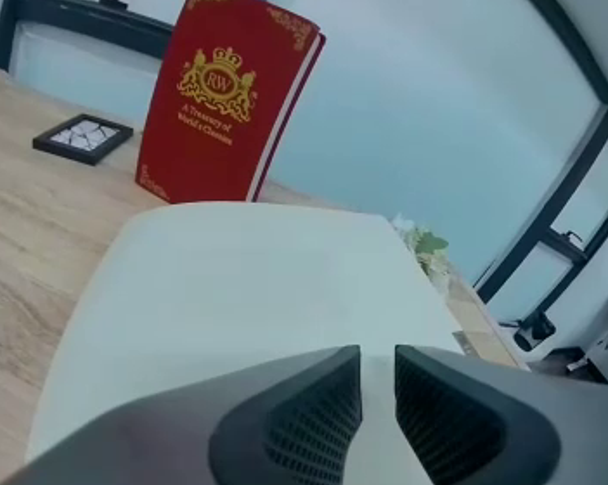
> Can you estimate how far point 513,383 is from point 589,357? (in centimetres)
327.1
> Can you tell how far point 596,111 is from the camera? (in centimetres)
72.0
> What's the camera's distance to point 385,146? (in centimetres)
90.1
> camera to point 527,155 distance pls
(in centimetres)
89.3
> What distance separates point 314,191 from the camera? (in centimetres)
100.5
